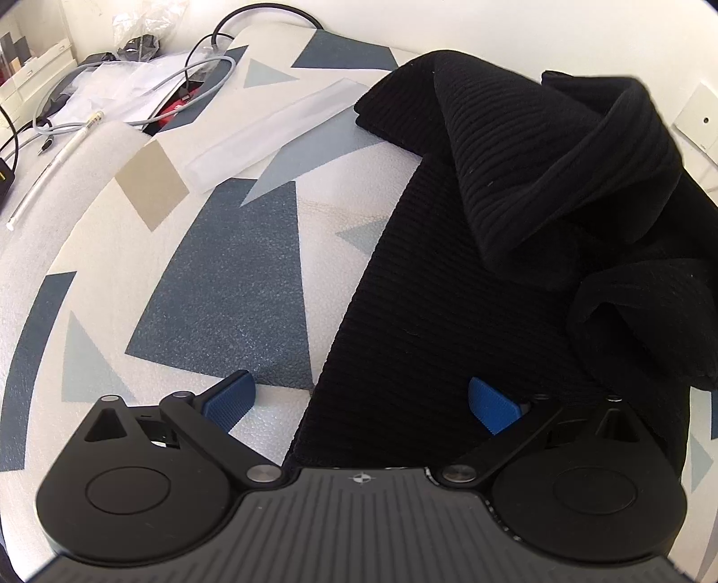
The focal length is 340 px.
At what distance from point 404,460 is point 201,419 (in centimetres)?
8.5

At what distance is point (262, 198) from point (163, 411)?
155 millimetres

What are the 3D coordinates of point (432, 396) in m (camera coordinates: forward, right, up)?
(0.137, 0.031, -0.043)

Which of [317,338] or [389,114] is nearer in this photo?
[317,338]

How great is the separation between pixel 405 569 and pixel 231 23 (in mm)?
475

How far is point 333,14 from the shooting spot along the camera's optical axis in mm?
278

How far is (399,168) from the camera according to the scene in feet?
0.70

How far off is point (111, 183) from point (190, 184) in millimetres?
69

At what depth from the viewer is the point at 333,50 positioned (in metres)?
0.29

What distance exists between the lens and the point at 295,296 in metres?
0.17

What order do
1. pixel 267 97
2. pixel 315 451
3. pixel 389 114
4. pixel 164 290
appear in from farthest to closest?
pixel 267 97, pixel 389 114, pixel 164 290, pixel 315 451

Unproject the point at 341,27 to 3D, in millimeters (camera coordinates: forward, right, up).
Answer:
(292, -22, 310)

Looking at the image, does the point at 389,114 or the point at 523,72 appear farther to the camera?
the point at 523,72

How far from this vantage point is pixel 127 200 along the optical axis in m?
0.19

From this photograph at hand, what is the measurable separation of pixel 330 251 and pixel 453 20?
1.021 ft

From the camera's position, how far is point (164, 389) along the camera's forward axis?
0.480 feet

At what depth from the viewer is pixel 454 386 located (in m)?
0.14

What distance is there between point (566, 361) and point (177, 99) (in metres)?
0.40

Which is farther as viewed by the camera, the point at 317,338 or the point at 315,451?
the point at 317,338

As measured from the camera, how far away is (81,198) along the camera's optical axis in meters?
0.17

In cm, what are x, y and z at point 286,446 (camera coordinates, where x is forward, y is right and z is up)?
(13.3, -3.2, -6.6)

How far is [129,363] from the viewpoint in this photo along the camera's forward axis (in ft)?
0.49

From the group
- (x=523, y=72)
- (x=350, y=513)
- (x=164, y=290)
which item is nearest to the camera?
(x=350, y=513)
